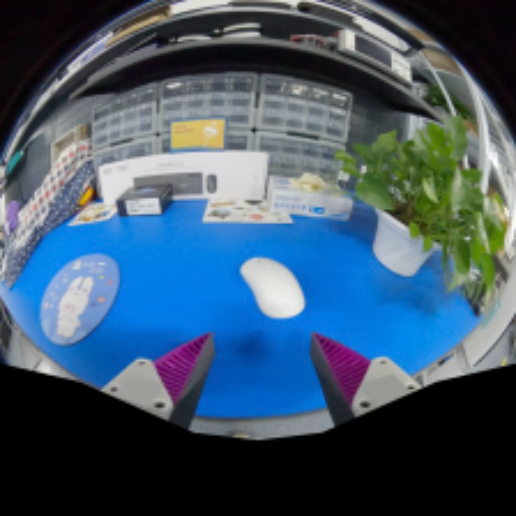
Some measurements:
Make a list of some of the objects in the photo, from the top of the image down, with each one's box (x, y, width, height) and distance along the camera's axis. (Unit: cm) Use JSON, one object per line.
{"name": "clear plastic drawer cabinet", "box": [159, 74, 99, 60], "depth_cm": 41.3}
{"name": "clear plastic drawer cabinet", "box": [256, 74, 96, 69], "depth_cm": 42.9}
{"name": "yellow card", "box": [170, 117, 58, 35], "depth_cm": 42.3}
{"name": "clear plastic drawer cabinet", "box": [159, 129, 94, 25], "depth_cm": 49.9}
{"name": "clear plastic drawer cabinet", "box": [256, 131, 87, 51], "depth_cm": 54.0}
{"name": "clear plastic drawer cabinet", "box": [92, 136, 65, 34], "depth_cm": 47.0}
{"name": "white blue tissue box", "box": [267, 175, 85, 46], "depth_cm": 46.9}
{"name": "small black box", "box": [117, 184, 56, 33], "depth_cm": 42.6}
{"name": "sticker sheet", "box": [203, 200, 90, 23], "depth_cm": 48.4}
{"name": "white computer mouse", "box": [240, 258, 66, 60], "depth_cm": 26.0}

